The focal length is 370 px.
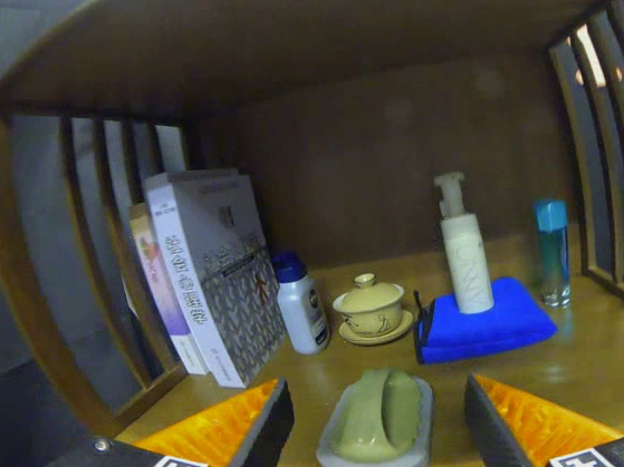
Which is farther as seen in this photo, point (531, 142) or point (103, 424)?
point (531, 142)

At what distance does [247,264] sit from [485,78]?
41.9 cm

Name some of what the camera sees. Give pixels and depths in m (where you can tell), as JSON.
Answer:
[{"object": "scrub brush", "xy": [374, 421], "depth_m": 0.202}, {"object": "saucer", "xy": [375, 340], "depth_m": 0.393}, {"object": "clear blue-capped bottle", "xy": [553, 251]}, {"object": "blue cap", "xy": [288, 264], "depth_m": 0.410}, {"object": "wooden countertop", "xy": [607, 360], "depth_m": 0.228}, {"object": "folded blue cloth", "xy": [482, 323], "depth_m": 0.350}]

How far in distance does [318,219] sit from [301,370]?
0.795ft

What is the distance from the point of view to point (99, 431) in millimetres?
255

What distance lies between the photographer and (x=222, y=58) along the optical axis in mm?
311

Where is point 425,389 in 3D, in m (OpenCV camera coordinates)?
(0.089, 0.149, 0.265)

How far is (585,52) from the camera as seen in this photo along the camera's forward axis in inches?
10.32

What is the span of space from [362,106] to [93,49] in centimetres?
35.7

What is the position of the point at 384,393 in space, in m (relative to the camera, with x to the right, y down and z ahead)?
(0.046, 0.129, 0.229)

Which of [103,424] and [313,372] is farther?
[313,372]

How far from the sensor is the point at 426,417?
23.0 cm

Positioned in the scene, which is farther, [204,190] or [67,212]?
[204,190]

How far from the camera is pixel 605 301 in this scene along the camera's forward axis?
0.325 meters

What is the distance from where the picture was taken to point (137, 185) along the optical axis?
0.407 meters

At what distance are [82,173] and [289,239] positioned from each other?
0.311 meters

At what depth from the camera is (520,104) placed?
1.327 feet

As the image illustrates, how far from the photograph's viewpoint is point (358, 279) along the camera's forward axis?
43.0 cm
